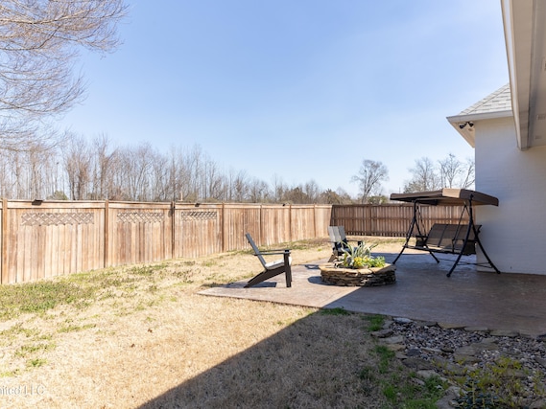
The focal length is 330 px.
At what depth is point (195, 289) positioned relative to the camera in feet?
18.1

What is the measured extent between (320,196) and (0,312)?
1975 centimetres

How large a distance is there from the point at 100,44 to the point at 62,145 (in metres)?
3.94

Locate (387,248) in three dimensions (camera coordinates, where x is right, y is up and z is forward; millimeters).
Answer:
(3835, -1485, 11096)

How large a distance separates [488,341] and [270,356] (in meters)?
2.04

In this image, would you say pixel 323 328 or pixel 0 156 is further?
pixel 0 156

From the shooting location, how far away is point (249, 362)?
2.71m

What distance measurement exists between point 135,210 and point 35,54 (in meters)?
4.46

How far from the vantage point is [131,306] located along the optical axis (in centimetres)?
456

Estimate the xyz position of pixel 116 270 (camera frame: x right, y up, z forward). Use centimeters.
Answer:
(-354, -150, 736)

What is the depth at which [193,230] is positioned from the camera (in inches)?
385

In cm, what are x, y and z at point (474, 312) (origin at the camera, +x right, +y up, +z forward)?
(239, -129, 393)

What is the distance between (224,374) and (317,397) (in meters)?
0.75

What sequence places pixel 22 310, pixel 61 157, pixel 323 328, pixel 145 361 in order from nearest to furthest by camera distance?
1. pixel 145 361
2. pixel 323 328
3. pixel 22 310
4. pixel 61 157

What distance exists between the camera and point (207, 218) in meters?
10.3

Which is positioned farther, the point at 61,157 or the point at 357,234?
the point at 357,234

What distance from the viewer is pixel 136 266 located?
25.9ft

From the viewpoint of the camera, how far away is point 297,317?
3.85m

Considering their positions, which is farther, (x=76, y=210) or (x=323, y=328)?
(x=76, y=210)

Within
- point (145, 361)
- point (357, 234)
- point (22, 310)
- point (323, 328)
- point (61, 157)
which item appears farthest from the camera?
point (357, 234)

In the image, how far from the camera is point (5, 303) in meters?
4.67

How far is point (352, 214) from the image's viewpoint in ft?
53.6

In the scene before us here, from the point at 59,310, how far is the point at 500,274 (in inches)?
301
